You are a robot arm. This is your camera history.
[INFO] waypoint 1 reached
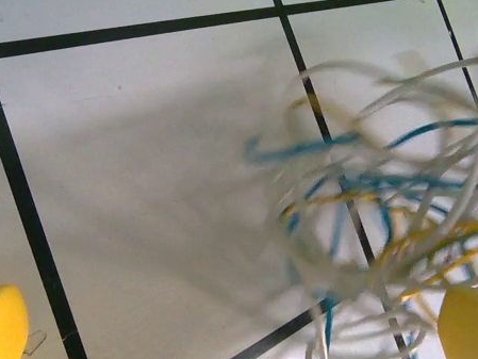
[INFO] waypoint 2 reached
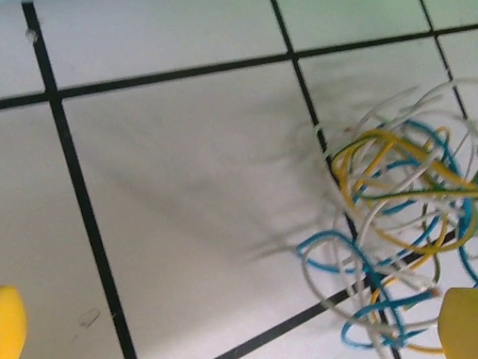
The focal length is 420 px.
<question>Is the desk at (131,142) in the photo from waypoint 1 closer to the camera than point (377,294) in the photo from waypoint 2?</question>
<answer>Yep.</answer>
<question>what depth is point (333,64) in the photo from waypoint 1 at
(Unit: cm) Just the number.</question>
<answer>15.9</answer>
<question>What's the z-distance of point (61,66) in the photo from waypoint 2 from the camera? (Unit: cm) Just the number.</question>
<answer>13.5</answer>
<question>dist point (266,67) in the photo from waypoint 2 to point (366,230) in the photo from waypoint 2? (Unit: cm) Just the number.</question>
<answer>8.1</answer>
